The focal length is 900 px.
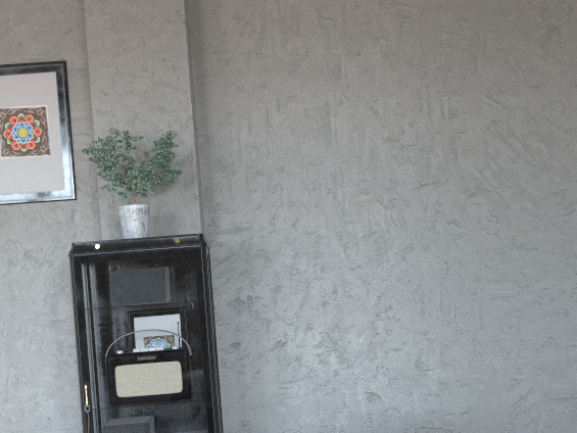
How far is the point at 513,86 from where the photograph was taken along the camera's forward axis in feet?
14.8

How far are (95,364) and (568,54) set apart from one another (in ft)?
8.96

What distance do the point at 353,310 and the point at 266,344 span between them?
46 cm

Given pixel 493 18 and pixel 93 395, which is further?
pixel 493 18

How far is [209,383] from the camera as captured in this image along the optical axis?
377cm

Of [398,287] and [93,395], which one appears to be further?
[398,287]

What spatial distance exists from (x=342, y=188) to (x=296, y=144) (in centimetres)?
31

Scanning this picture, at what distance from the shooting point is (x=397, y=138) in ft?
14.7

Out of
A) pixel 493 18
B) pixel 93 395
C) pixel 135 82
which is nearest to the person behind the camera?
pixel 93 395

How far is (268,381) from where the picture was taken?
14.4 feet

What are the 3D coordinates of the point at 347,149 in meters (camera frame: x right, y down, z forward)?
(0.29, -0.33, 4.47)

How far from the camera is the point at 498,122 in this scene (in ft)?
14.8

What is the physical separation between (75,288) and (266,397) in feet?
3.79

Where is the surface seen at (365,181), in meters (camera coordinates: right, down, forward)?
(0.38, -0.17, 4.47)

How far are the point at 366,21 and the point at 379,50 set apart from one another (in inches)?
6.1

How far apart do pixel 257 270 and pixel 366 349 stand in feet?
2.17

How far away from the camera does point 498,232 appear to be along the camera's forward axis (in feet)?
14.7

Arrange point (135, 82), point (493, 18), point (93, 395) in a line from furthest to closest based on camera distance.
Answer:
point (493, 18)
point (135, 82)
point (93, 395)

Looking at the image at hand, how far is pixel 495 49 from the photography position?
453 cm

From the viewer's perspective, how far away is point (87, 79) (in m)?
4.45

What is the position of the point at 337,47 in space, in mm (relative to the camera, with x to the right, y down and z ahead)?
(242, -829, 4500)

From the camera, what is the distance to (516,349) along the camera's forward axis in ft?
14.6
